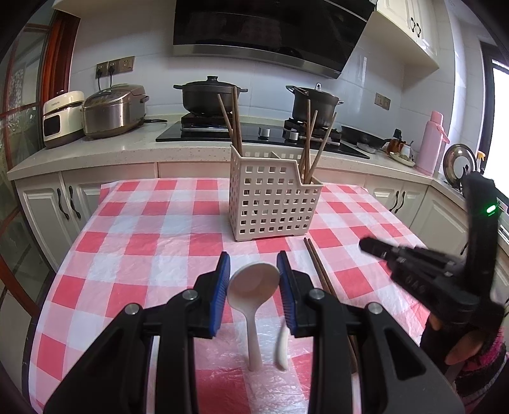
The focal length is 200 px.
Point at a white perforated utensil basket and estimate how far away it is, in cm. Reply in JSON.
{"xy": [269, 202], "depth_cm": 30.5}
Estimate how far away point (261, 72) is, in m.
0.89
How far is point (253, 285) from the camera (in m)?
0.12
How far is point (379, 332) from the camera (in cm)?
4.7
